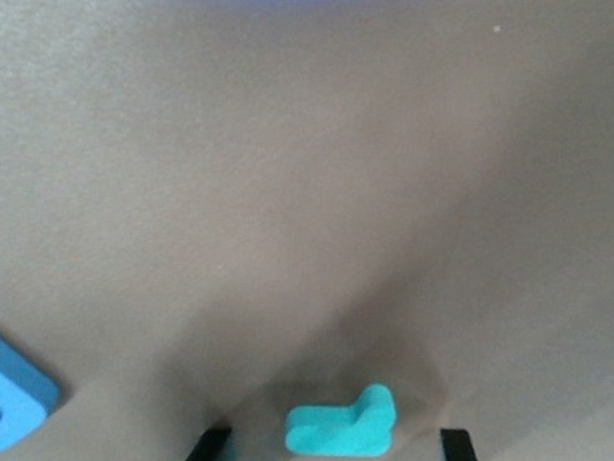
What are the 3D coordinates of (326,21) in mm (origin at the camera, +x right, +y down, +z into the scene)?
(4, -41, 120)

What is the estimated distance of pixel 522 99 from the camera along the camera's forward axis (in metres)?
0.12

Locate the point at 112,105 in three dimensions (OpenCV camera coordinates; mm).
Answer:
(-38, -25, 127)

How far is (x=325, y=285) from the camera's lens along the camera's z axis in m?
0.14

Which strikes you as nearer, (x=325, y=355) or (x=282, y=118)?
(x=282, y=118)

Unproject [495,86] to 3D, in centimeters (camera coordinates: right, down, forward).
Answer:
(3.9, -3.0, 12.4)

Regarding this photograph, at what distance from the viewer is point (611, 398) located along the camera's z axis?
154 millimetres

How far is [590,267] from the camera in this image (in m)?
0.14

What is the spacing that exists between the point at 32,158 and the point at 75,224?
0.62 inches

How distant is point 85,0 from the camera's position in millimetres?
119

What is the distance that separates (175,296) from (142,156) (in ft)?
0.11

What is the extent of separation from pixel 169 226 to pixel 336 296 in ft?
0.13

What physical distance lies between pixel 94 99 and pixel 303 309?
6.2 centimetres

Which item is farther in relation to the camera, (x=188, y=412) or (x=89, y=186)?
(x=188, y=412)

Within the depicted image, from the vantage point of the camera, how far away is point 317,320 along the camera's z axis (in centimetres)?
14.5

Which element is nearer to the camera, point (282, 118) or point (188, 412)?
point (282, 118)

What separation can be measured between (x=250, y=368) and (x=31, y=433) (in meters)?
0.06

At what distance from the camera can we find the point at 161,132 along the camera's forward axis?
0.13m

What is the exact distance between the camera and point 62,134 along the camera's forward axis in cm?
12.9

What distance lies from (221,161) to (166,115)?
14 mm

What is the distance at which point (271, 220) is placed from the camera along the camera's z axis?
136 mm
